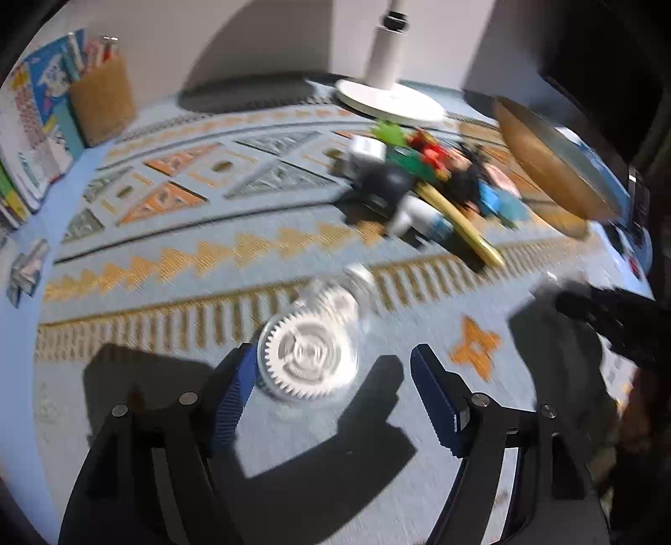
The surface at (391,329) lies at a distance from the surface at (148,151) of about 29 centimetres.
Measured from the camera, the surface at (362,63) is 31 centimetres away.
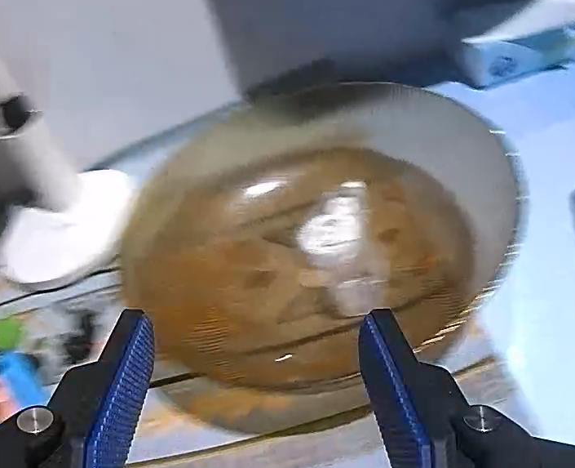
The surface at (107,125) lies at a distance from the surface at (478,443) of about 52 centimetres.
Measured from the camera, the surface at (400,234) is 37 centimetres away.
